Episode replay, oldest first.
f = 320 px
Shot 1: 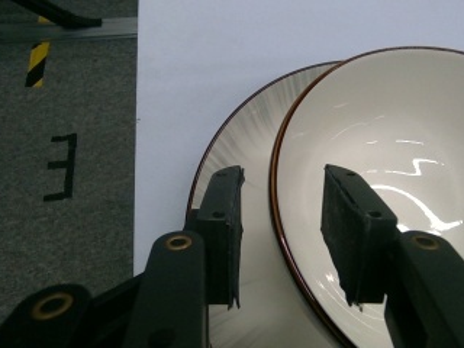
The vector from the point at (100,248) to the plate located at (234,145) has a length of 29.5 in.
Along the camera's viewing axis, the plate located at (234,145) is 6.0 in out.
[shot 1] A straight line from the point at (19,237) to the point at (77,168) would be 8.4 in long.
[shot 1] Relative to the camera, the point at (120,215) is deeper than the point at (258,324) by 27.5 in.
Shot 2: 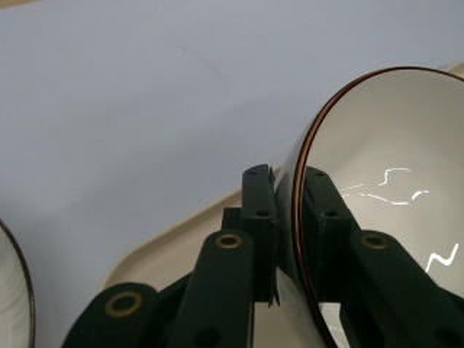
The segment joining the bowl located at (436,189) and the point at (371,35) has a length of 9.4 in.
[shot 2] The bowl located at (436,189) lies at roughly 4.5 in from the camera.
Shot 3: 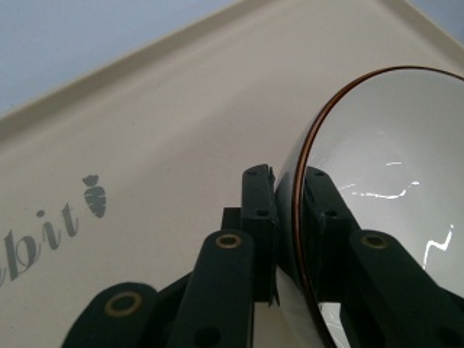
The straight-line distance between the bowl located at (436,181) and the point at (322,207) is 2.9 in.
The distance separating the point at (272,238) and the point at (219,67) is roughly 5.4 in.
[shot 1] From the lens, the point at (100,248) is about 31.4 in away.
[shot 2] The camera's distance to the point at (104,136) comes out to 8.3 in.
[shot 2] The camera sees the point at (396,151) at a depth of 4.5 in.
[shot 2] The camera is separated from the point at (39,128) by 8.2 in.
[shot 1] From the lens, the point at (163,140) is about 7.2 in away.
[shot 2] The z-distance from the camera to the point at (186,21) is 10.8 in.
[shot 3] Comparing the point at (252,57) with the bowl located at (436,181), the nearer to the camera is the bowl located at (436,181).
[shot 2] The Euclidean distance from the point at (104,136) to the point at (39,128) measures 1.6 in.
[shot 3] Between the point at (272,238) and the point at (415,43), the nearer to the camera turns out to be the point at (272,238).
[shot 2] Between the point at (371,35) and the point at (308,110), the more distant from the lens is the point at (371,35).
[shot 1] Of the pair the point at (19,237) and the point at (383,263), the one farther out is the point at (19,237).
